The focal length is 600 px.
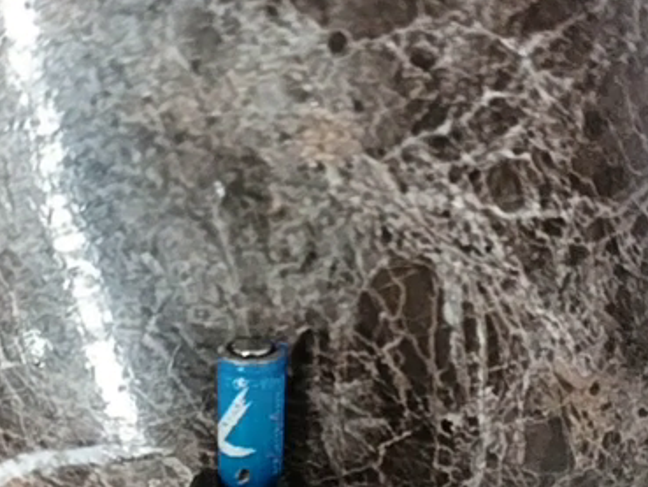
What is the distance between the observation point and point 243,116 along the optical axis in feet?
0.28

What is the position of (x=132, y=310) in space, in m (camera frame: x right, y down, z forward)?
(-0.030, 0.011, 0.092)

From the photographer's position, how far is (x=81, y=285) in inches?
3.60

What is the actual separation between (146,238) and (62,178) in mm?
17

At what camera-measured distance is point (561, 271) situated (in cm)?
9.1

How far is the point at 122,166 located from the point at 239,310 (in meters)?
0.03

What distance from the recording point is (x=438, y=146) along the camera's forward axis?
0.286ft

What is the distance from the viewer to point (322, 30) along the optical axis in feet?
0.28

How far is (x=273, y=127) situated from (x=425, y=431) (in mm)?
55

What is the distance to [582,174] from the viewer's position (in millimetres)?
88

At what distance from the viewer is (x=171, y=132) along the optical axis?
87mm

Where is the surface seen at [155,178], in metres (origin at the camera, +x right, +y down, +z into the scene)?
(-0.025, -0.010, 0.088)

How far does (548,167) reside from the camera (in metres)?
0.09

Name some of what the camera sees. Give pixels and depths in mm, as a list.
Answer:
- blue battery (250,443): 86 mm

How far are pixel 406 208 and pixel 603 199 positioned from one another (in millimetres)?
32
